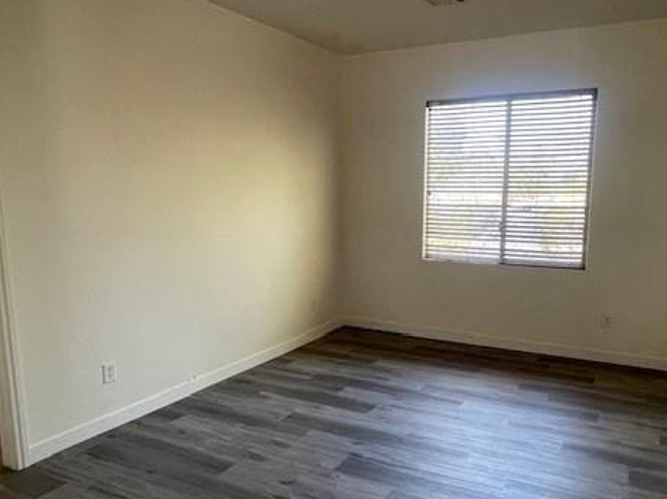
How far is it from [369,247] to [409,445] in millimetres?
2692

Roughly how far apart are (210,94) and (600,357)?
3834mm

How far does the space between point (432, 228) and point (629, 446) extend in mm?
2692

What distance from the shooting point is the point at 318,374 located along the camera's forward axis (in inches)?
164

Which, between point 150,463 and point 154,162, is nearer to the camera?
point 150,463

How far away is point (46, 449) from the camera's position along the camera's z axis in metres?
2.98

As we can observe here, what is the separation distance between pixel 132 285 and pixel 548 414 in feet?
9.46

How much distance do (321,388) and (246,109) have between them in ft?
7.43

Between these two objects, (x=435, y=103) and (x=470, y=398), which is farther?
(x=435, y=103)

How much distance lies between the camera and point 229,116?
4.05m

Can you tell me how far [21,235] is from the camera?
2.86 metres

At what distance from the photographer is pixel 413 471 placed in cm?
266

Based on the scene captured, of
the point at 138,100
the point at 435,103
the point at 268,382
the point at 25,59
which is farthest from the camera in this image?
the point at 435,103

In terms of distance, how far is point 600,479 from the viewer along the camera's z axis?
2491mm

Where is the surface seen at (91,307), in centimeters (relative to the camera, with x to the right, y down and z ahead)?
(-144, 36, 322)

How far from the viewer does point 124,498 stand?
2.54 m

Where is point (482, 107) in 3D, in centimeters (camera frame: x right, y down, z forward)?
(137, -129, 462)

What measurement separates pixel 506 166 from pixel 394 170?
3.64 ft

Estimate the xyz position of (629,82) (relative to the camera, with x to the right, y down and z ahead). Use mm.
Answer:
(2360, -1327, 3940)

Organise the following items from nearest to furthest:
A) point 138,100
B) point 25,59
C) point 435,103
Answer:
point 25,59
point 138,100
point 435,103

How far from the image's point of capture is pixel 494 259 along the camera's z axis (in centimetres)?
469

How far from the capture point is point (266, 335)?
4.57 meters
